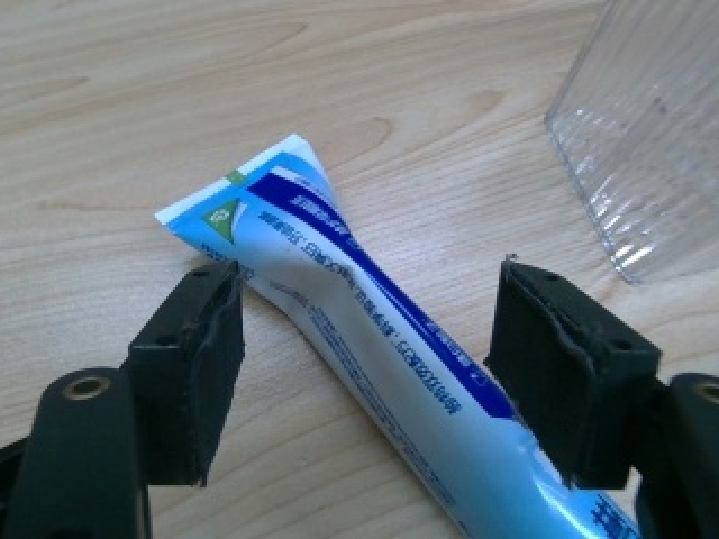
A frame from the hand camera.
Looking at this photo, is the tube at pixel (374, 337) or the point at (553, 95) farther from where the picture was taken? the point at (553, 95)
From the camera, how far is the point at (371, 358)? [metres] around 0.135 metres
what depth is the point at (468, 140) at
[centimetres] around 20.2 centimetres
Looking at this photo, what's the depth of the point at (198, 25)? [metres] around 0.214 metres
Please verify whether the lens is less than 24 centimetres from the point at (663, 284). yes
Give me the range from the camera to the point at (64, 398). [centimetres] around 6.1 centimetres
